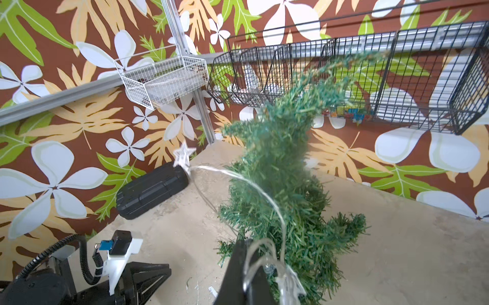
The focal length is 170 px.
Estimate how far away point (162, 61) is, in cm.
69.0
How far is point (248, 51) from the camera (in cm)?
55.7
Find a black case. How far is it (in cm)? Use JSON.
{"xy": [157, 185], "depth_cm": 63.7}
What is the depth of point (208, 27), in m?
0.623
